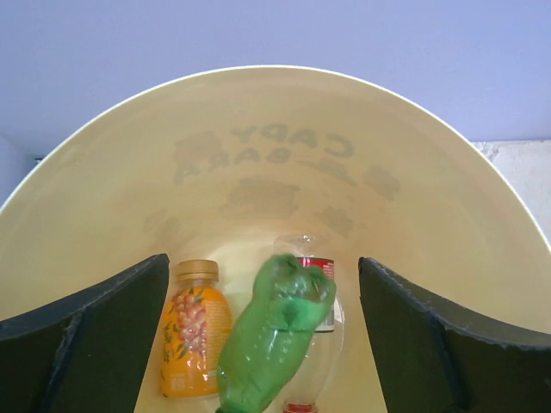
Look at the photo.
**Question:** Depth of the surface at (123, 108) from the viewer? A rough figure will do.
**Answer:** roughly 14 centimeters

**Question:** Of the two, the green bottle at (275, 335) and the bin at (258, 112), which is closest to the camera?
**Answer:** the bin

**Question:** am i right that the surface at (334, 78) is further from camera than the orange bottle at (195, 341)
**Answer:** no

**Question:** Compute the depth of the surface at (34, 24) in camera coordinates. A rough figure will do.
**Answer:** roughly 24 centimeters

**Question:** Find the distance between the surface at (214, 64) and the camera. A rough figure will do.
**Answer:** roughly 29 centimeters

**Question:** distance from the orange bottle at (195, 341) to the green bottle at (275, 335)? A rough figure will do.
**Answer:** roughly 7 centimeters

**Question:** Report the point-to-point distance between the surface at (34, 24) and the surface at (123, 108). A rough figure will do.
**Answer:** roughly 17 centimeters

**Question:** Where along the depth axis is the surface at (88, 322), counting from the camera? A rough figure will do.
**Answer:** roughly 9 centimeters

